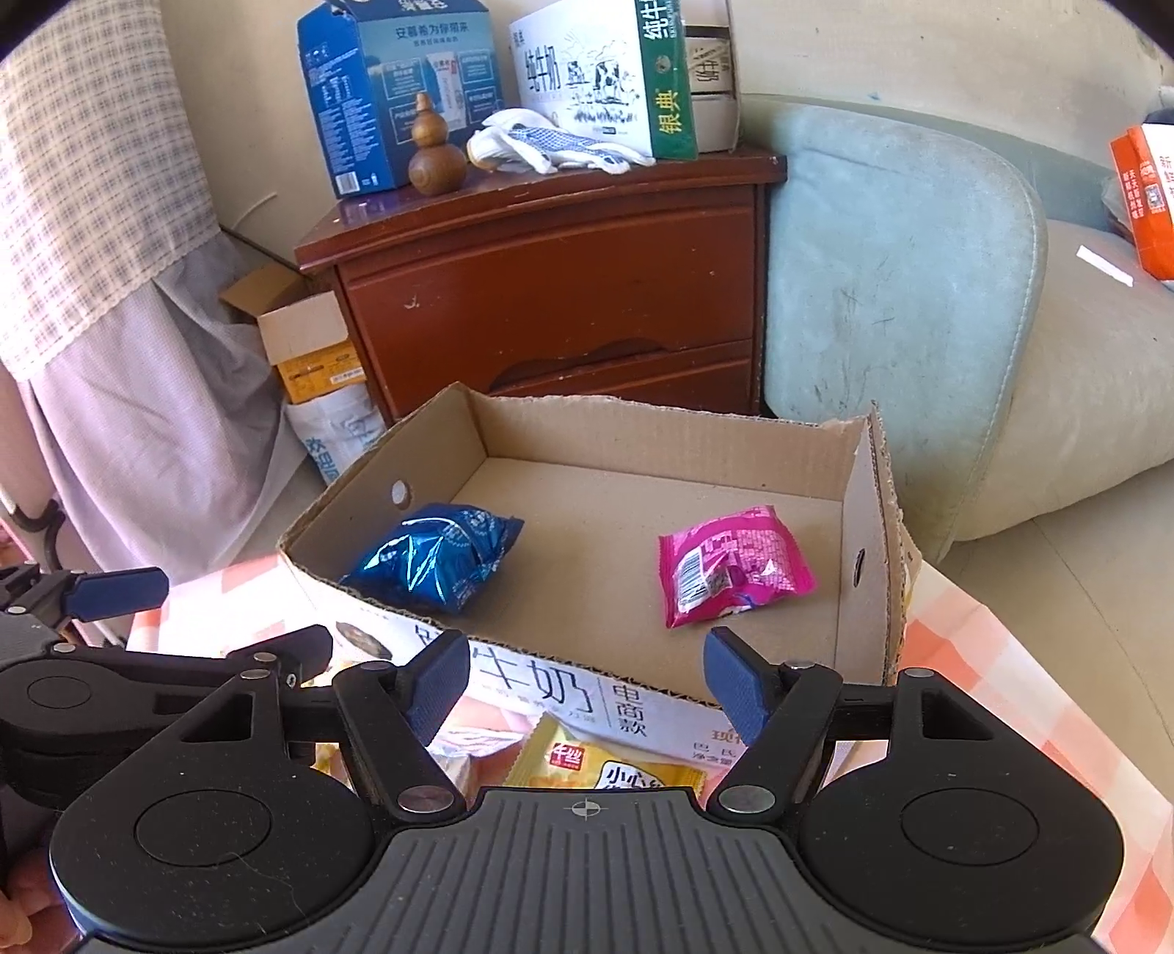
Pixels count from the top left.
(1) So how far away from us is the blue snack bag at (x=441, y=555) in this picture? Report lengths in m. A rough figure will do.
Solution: Close to 0.26 m.
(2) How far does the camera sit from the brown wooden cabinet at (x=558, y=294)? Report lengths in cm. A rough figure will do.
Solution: It's 52 cm away.
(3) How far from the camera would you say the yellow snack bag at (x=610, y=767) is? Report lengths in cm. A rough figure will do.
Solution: It's roughly 22 cm from the lens.
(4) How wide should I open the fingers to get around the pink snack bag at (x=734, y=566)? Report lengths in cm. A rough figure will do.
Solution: The pink snack bag at (x=734, y=566): about 5 cm.
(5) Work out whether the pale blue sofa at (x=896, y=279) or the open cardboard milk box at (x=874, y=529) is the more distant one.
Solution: the pale blue sofa
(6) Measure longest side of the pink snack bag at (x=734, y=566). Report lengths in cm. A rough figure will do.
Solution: Somewhere around 8 cm.
